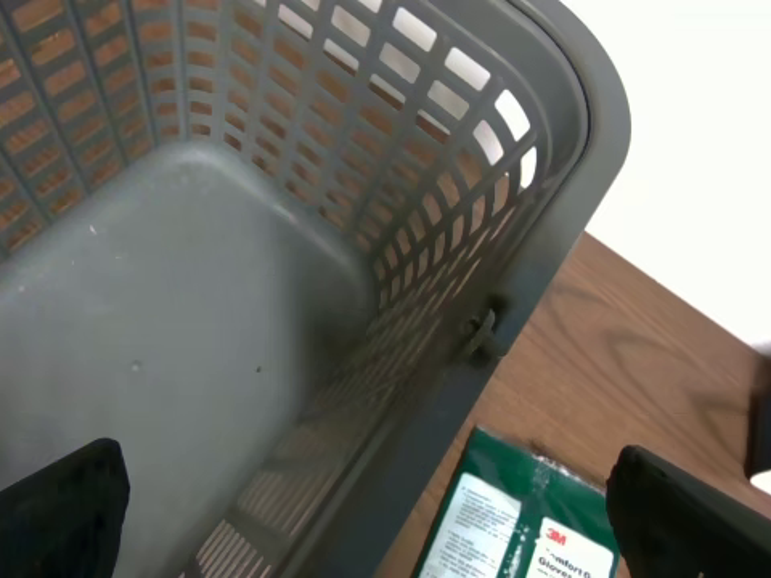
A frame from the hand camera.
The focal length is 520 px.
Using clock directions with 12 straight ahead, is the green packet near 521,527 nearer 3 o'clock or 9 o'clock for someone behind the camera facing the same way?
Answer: 3 o'clock
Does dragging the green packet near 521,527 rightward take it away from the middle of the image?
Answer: yes
